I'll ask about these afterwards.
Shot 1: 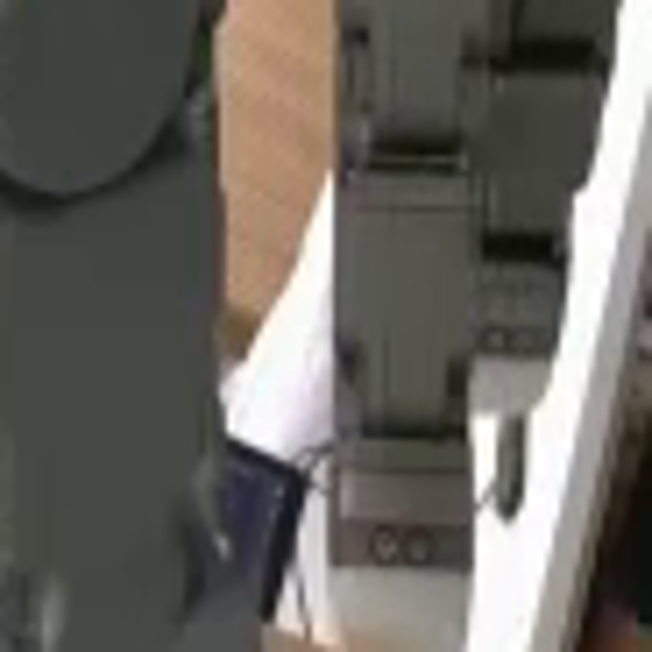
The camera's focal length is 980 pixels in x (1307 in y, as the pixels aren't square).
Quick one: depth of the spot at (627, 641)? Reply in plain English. The distance between the lens and the spot at (627, 641) is 1.747 meters.
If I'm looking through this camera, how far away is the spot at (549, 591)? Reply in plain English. Relative to the camera, the spot at (549, 591) sits at a depth of 0.525 meters.
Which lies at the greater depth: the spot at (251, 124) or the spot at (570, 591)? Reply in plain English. Comparing how far the spot at (251, 124) and the spot at (570, 591) are from the camera, the farther is the spot at (251, 124).
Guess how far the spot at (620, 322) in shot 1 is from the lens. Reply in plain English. The depth at the spot at (620, 322) in shot 1 is 0.552 meters.
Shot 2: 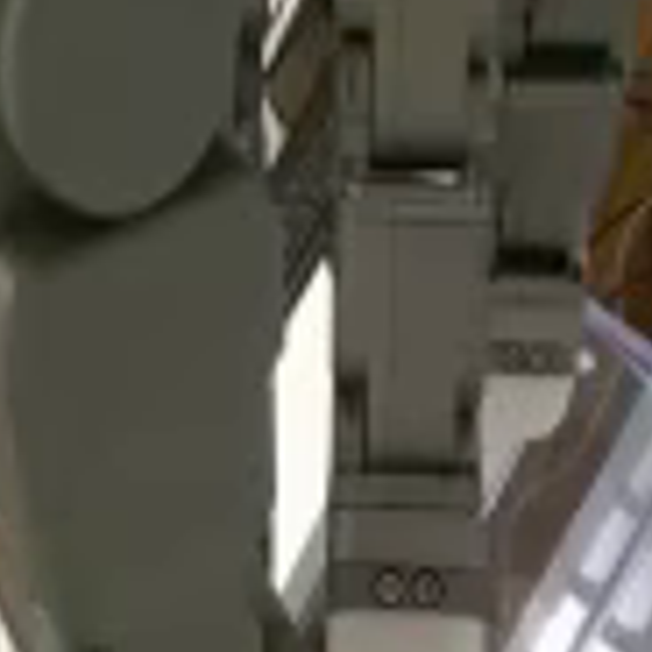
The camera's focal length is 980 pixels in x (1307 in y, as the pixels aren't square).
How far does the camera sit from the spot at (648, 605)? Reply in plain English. The estimated depth of the spot at (648, 605) from the camera is 0.236 meters.
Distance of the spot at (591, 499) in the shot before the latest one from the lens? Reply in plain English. The camera is separated from the spot at (591, 499) in the shot before the latest one by 0.538 meters.
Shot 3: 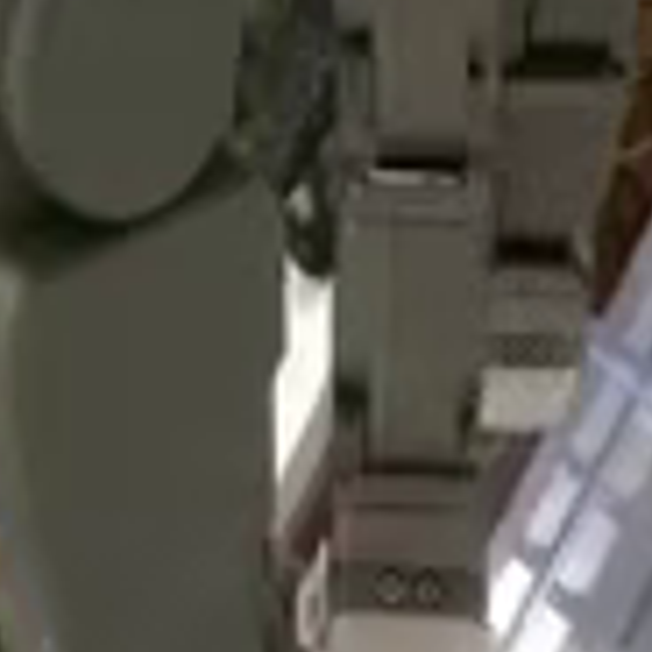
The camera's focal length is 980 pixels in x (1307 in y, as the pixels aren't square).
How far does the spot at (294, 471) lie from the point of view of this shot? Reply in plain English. Along the camera's viewing axis, the spot at (294, 471) is 0.570 meters out.
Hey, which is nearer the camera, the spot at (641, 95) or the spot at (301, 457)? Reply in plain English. Between the spot at (641, 95) and the spot at (301, 457), the one that comes first in depth is the spot at (301, 457).
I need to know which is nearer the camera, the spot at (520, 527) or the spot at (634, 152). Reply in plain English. From the camera's viewpoint, the closer of the spot at (520, 527) and the spot at (634, 152) is the spot at (520, 527).
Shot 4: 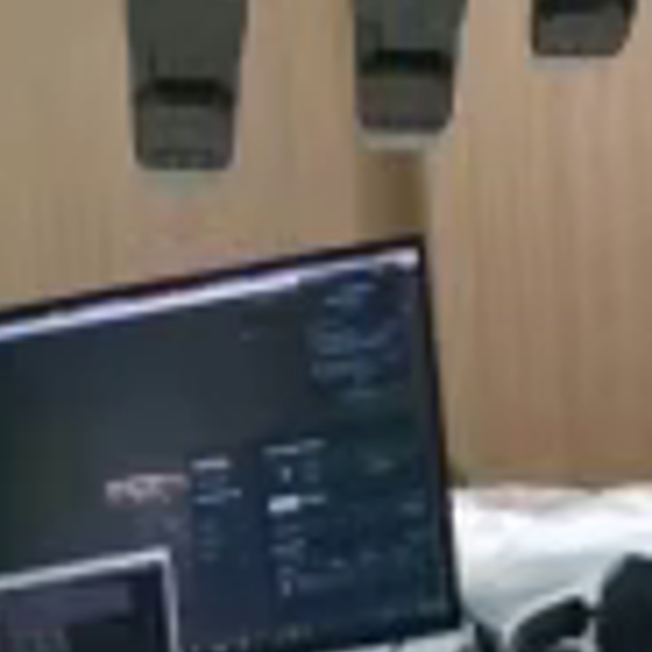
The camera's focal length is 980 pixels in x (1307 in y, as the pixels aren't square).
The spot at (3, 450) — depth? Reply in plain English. In this image, the depth of the spot at (3, 450) is roughly 1.026 meters.
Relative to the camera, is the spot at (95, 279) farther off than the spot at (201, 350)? yes
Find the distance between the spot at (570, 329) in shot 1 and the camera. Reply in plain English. Relative to the camera, the spot at (570, 329) in shot 1 sits at a depth of 0.590 meters.
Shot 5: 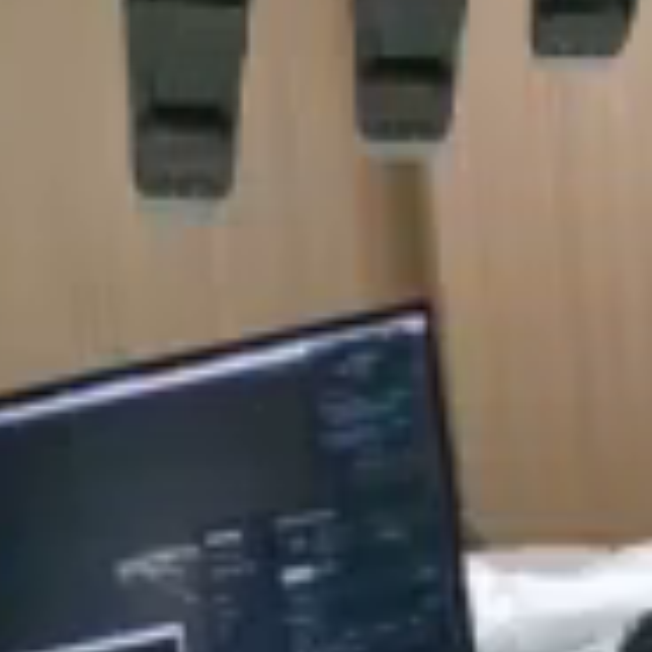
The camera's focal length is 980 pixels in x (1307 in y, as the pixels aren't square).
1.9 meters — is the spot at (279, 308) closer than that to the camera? no
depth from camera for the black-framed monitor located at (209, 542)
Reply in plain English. The camera is separated from the black-framed monitor located at (209, 542) by 1.019 meters.
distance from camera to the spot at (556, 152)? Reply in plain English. The photo places the spot at (556, 152) at a depth of 2.671 meters.
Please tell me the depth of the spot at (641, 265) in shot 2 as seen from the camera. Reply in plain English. The range from the camera to the spot at (641, 265) in shot 2 is 1.484 meters.
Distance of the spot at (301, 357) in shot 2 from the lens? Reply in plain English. By my estimate, the spot at (301, 357) in shot 2 is 0.680 meters from the camera.
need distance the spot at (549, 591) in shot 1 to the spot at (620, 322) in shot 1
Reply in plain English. The 3D distance between the spot at (549, 591) in shot 1 and the spot at (620, 322) in shot 1 comes to 0.124 meters.
